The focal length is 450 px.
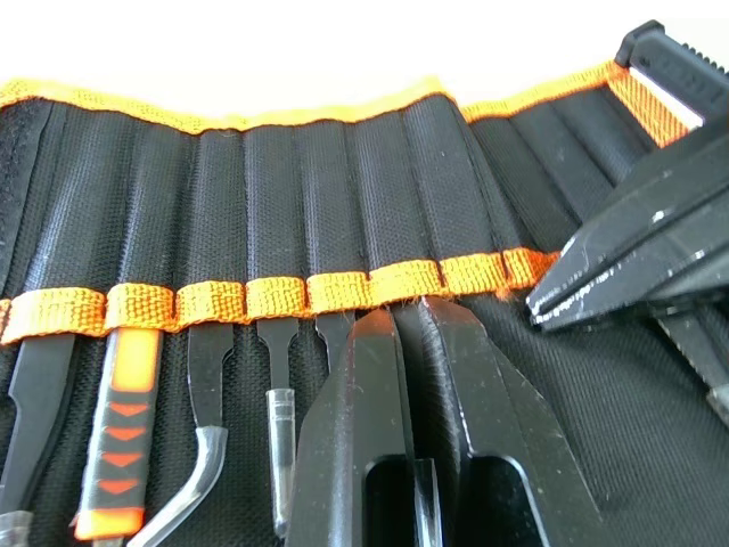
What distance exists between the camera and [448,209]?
0.374 ft

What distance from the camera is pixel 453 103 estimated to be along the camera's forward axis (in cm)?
13.2

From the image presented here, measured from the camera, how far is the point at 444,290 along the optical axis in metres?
0.103

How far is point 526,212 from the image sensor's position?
0.120 m

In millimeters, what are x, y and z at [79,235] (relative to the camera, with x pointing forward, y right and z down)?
(103, -67, -9)

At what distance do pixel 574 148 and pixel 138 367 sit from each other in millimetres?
128

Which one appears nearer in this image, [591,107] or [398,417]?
[398,417]

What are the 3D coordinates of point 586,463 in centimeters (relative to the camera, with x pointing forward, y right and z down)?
(8.6, 4.3, 3.7)

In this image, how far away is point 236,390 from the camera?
92mm

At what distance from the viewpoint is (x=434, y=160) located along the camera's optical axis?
12.1 centimetres

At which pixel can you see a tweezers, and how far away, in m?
[425,508], 0.068 m

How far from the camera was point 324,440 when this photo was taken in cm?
6.2

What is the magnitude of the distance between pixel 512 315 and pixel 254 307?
0.188 ft

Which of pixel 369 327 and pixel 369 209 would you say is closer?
pixel 369 327

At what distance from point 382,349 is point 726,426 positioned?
0.074 metres

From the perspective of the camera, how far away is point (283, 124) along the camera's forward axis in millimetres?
135

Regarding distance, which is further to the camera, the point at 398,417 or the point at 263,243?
the point at 263,243

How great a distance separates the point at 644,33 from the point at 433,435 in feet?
0.507
